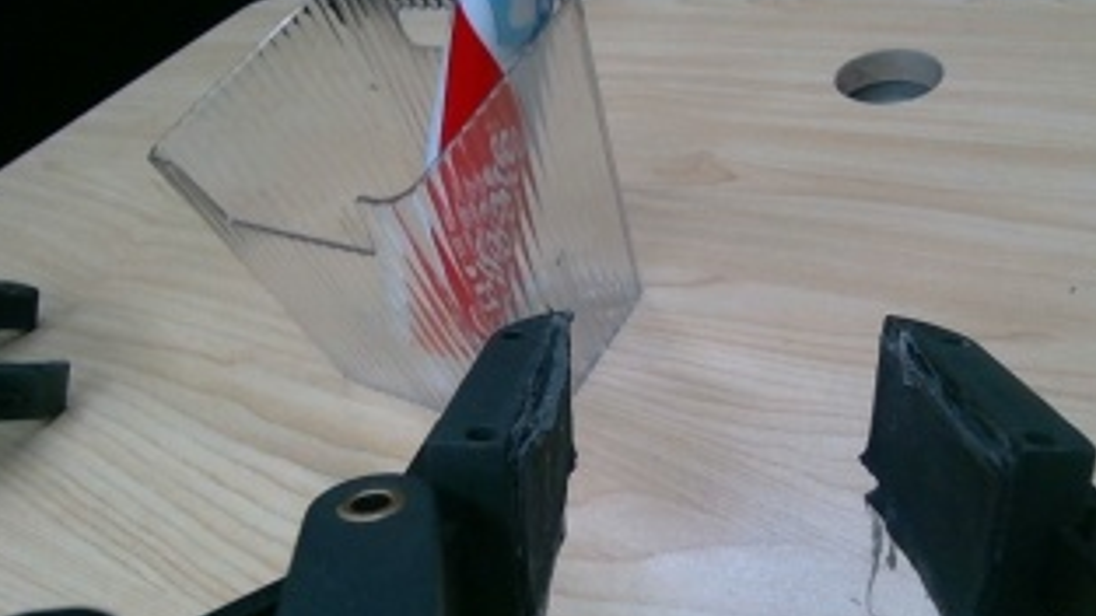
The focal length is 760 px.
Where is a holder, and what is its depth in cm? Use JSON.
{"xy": [320, 176], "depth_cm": 27.4}
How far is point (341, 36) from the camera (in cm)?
26.6
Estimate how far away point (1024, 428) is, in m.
0.073
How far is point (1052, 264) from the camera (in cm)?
26.2
